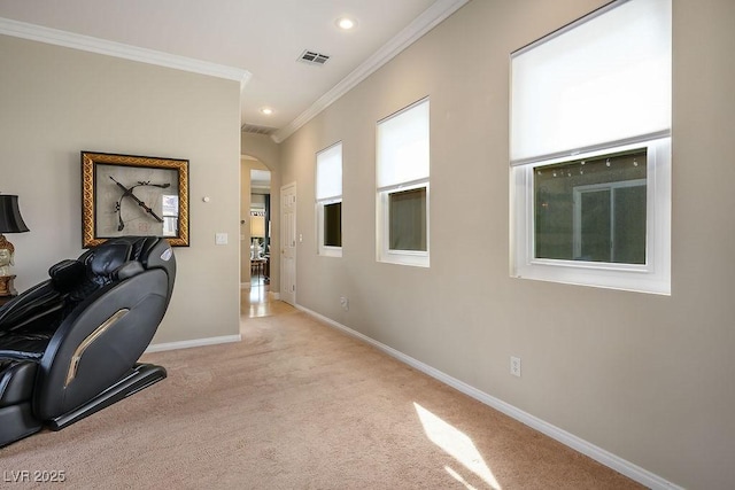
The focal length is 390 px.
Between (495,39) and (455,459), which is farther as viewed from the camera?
(495,39)

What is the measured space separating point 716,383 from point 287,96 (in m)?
4.87

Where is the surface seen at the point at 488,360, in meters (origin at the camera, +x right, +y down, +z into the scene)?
(0.83, 0.80, 2.68)

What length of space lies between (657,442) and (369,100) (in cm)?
361

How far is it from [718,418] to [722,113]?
124 centimetres

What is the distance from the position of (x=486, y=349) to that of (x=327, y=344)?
1932mm

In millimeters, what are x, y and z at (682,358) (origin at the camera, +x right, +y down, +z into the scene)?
(1371, 494, 1697)

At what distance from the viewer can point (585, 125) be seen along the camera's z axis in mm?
2143

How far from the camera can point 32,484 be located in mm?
1822

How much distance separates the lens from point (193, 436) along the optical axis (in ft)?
7.43

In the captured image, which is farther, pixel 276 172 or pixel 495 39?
pixel 276 172

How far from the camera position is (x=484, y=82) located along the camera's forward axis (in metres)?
2.70

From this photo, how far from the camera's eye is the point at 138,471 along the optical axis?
1929mm

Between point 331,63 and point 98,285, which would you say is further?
point 331,63

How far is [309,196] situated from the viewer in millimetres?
5633

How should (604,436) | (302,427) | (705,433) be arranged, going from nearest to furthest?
(705,433) → (604,436) → (302,427)

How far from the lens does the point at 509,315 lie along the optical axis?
253 cm

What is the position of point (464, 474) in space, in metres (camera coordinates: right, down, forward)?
(0.47, 1.12, 1.90)

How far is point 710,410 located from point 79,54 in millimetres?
5147

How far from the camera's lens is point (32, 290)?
2828 millimetres

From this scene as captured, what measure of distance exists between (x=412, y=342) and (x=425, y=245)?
87 centimetres

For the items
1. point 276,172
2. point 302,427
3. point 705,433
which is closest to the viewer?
point 705,433

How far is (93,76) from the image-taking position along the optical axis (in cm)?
366
